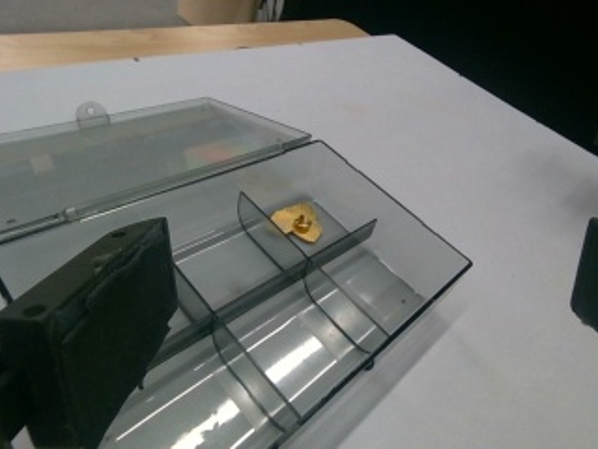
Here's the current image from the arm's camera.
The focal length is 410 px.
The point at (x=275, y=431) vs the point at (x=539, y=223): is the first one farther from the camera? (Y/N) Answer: N.
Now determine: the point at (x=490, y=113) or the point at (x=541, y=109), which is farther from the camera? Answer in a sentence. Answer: Comparing how far the point at (x=490, y=113) and the point at (x=541, y=109) are from the camera, the farther is the point at (x=541, y=109).
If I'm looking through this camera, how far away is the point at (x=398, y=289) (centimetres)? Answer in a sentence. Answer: The camera's distance to the point at (x=398, y=289) comes out to 24.5 cm.
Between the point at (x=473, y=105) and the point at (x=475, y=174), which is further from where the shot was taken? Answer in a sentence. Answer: As for the point at (x=475, y=174) and the point at (x=473, y=105), the farther away is the point at (x=473, y=105).
